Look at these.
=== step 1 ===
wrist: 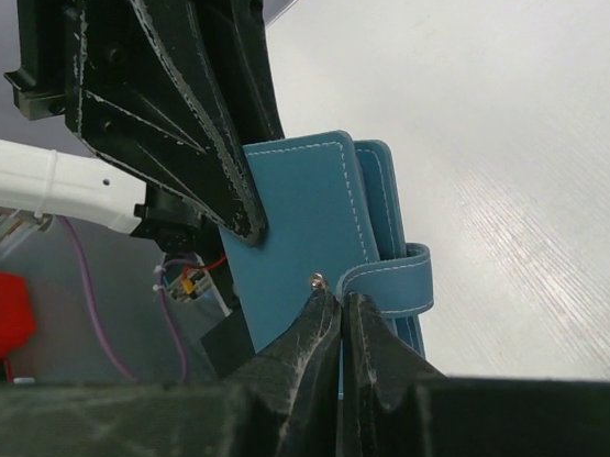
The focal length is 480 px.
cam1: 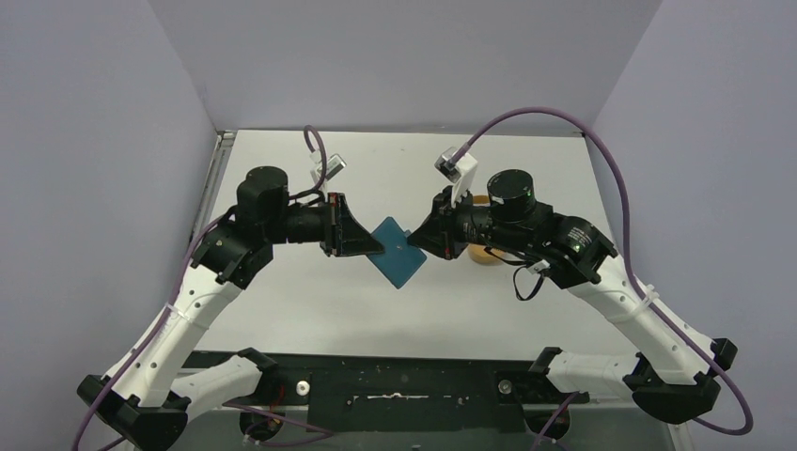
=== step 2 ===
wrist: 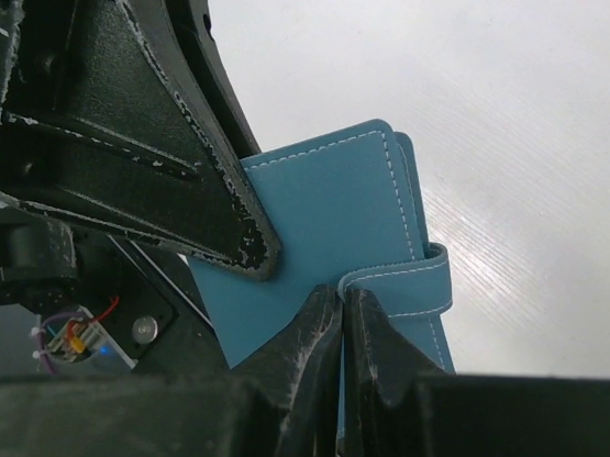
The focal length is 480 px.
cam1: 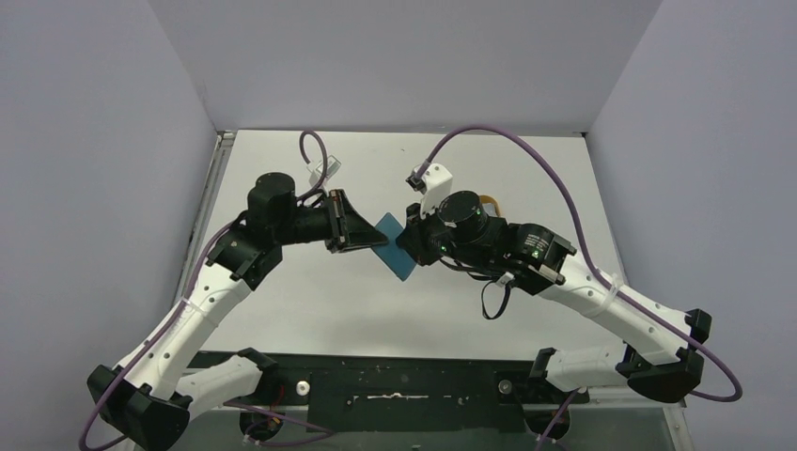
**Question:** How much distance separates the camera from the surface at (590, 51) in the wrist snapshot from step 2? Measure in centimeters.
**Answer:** 43.2 cm

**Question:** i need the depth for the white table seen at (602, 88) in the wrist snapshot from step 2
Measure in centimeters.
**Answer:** 42.2 cm

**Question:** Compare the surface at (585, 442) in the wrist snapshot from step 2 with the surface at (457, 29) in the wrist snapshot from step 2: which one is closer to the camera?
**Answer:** The surface at (585, 442) in the wrist snapshot from step 2

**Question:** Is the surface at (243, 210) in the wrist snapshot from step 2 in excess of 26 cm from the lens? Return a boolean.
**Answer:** False

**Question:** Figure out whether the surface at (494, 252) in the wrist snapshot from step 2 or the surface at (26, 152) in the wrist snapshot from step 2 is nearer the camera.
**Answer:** The surface at (26, 152) in the wrist snapshot from step 2

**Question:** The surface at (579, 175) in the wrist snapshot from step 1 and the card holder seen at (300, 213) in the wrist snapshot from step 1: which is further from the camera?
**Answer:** The surface at (579, 175) in the wrist snapshot from step 1

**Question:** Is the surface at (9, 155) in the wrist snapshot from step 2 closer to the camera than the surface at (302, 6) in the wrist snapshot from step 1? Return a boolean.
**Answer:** True

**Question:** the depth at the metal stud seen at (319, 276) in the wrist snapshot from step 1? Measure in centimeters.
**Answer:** 16.8 cm

